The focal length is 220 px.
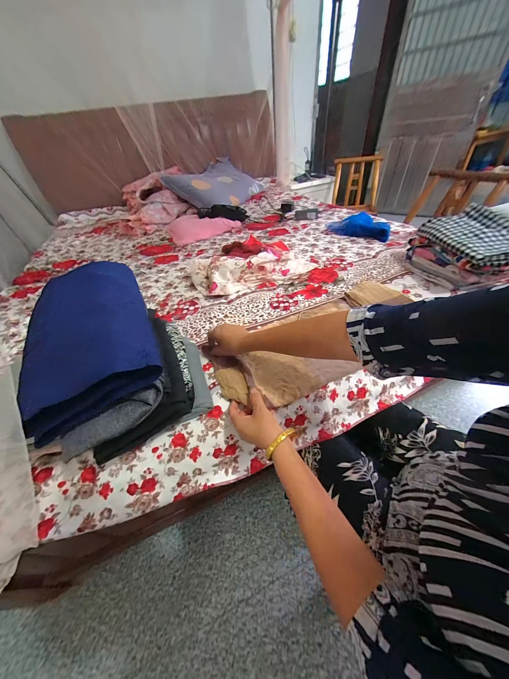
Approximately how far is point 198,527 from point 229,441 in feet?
1.610

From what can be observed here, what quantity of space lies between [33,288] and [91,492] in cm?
90.7

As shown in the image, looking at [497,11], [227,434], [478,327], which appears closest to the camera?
[478,327]

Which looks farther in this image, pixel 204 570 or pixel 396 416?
pixel 204 570

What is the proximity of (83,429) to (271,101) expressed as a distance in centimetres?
225.9

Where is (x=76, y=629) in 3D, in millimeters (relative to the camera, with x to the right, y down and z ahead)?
(-447, 727, 549)

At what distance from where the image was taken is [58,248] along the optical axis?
116.7 centimetres

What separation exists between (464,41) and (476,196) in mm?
1321

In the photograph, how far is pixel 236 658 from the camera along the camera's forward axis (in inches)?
19.73

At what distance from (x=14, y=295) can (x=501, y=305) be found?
51.34 inches

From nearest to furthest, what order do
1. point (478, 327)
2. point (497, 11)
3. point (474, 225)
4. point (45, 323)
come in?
point (478, 327), point (45, 323), point (474, 225), point (497, 11)

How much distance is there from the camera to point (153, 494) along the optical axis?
0.370 metres

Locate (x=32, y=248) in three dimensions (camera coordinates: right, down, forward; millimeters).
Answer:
(-1456, -595, 1436)

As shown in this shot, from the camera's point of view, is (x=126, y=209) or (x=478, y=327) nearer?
(x=478, y=327)

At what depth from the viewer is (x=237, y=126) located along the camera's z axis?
1.573 m

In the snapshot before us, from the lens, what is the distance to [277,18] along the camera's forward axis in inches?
42.55

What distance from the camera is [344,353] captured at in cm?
33.8

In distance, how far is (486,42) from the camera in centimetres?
137.9

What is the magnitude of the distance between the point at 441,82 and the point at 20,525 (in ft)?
9.607

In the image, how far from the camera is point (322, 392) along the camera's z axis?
45.1cm

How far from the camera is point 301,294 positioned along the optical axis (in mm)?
676

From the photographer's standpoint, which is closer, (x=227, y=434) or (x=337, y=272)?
(x=227, y=434)

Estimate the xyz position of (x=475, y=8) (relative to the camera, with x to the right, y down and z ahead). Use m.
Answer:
(1.369, -2.055, 1.359)
